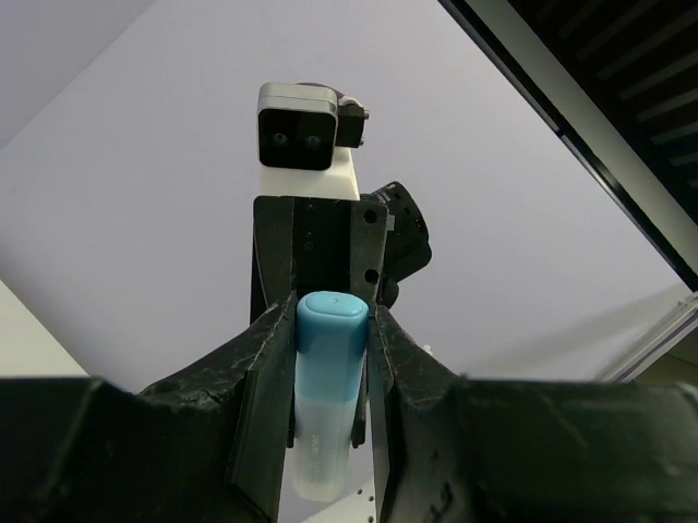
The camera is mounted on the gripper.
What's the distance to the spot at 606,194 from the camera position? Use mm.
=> Approx. 714mm
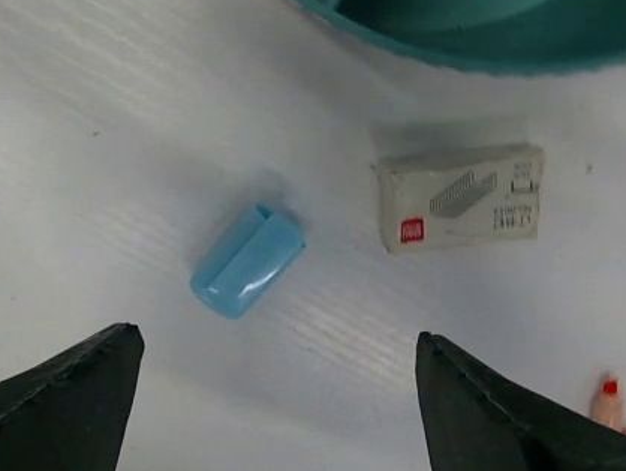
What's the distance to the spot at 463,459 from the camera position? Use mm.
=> Approx. 105mm
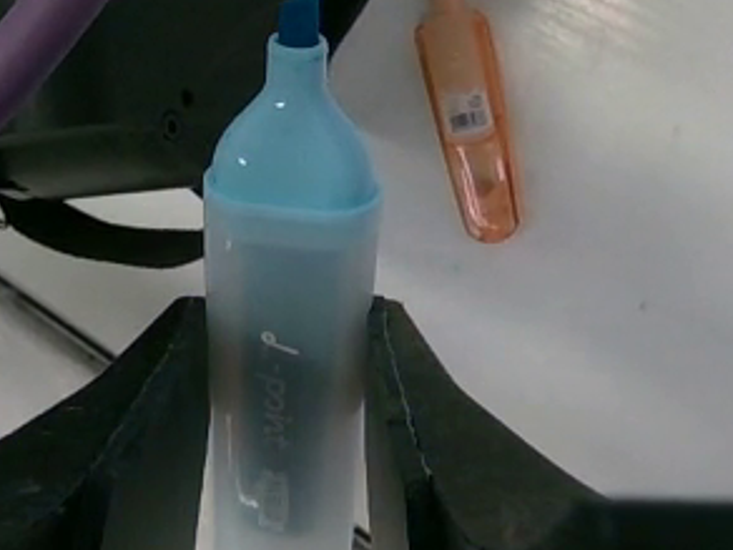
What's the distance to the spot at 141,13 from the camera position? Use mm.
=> Approx. 148mm
